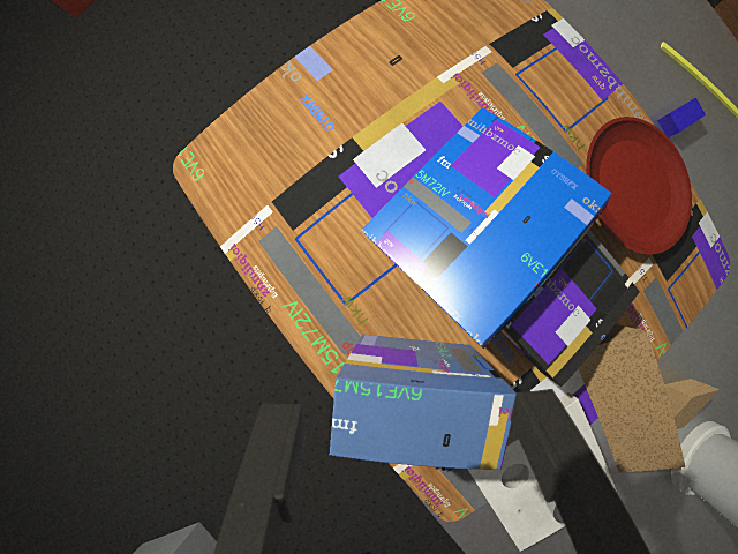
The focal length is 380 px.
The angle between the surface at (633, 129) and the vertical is 57°.
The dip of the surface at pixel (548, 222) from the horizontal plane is 24°.
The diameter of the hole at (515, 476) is 3 centimeters.
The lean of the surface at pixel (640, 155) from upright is 90°.
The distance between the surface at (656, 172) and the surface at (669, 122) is 6 centimeters.
